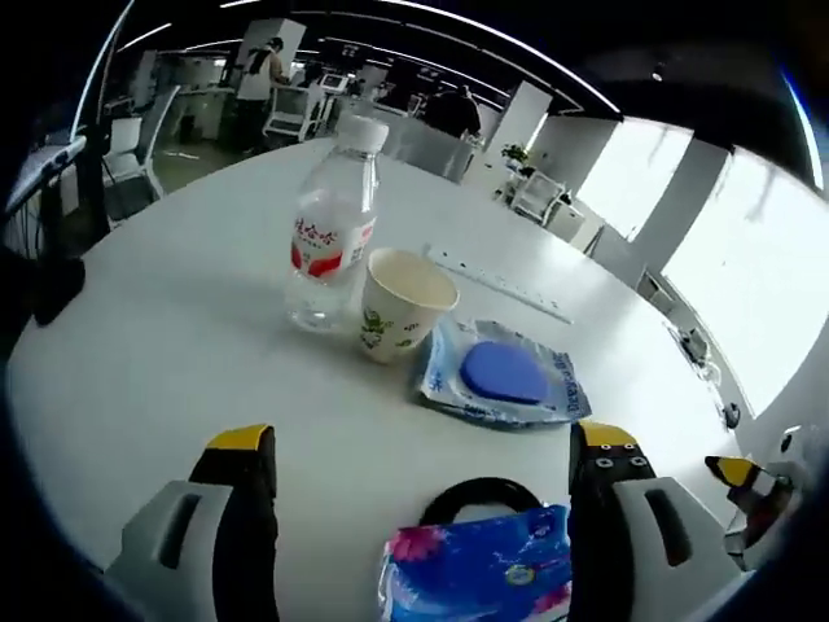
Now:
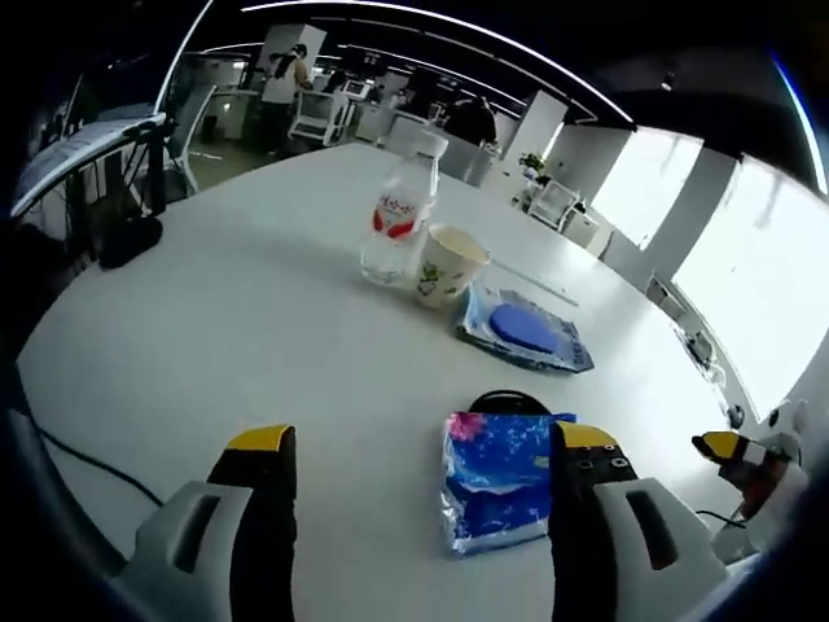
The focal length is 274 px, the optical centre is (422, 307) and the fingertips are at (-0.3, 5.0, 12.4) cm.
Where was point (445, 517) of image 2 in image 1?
out of view
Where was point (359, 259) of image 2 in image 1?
[284, 301]
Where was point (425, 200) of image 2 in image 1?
[355, 221]
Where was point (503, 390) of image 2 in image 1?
[472, 479]
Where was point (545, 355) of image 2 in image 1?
[532, 409]
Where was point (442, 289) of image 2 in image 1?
[392, 342]
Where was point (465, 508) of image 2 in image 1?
out of view
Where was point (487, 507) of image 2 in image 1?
out of view
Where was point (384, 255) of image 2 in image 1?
[311, 297]
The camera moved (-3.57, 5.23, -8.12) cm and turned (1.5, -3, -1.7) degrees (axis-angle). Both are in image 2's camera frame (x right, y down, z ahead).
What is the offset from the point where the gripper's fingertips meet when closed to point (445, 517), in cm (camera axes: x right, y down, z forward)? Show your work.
Same point in image 1: out of view, so can't triangulate
Depth by eye ~ 13.5 cm
Right of the camera ~ 1.4 cm
Down from the camera ~ 13.2 cm
From the fingertips = (right, down, depth) - fingertips = (1.4, 13.2, 13.5) - (-0.3, 5.0, 12.4) = (1.7, 8.2, 1.1) cm
Between the fingers? no
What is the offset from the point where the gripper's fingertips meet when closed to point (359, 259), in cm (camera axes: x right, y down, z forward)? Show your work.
Same point in image 1: (284, 301)
Lens distortion: too large to triangulate
Depth by eye ~ 34.3 cm
Right of the camera ~ -8.1 cm
Down from the camera ~ -6.2 cm
From the fingertips = (right, down, depth) - fingertips = (-8.1, -6.2, 34.3) - (-0.3, 5.0, 12.4) = (-7.8, -11.2, 21.9) cm
Between the fingers? no
